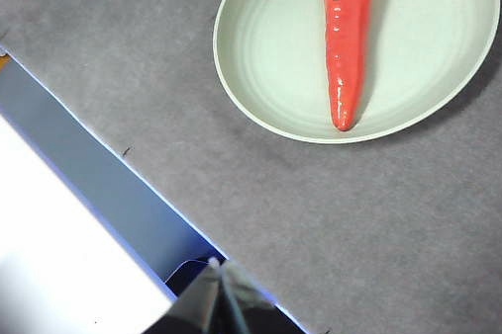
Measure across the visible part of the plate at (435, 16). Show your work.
Actual span ≈ 19.1 cm
Edges: (214, 47), (489, 47)
Span in the image = 489 − 214 = 275 px
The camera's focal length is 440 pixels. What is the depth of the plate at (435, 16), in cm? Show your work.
Depth = focal length × actual span / span in the image = 440 × 19.1 / 275 = 30.6 cm
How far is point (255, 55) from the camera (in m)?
0.365
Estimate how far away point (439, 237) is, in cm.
28.5
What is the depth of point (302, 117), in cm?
33.3
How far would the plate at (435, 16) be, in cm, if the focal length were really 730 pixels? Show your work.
Depth = focal length × actual span / span in the image = 730 × 19.1 / 275 = 50.7 cm
